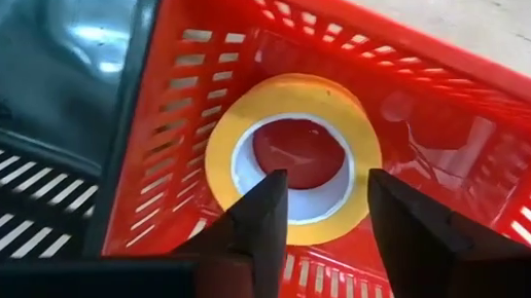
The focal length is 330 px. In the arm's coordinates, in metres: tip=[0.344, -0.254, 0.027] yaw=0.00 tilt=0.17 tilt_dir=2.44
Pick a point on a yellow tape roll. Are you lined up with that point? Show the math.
Yellow tape roll: pixel (294, 156)
Where the gripper would land: (333, 153)
Gap right in the image ~ -0.016 m
Gap up in the image ~ -0.002 m
Image right, in the arm's axes = (cos(yaw), sin(yaw)) = (cos(0.00), sin(0.00)) = (1.000, 0.000)
Image up, in the arm's axes = (-sin(yaw), cos(yaw)) = (0.000, 1.000)
Move = gap right * image right + gap up * image up = -0.016 * (1.000, 0.000) + (-0.002) * (0.000, 1.000) = (-0.016, -0.002) m
Target = tip + move = (0.344, -0.254) + (-0.016, -0.002) = (0.328, -0.256) m
Length of the move = sqrt((-0.016)**2 + (-0.002)**2) = 0.016 m
Lined up (within 0.02 m)? 0.016 < 0.02, so yes
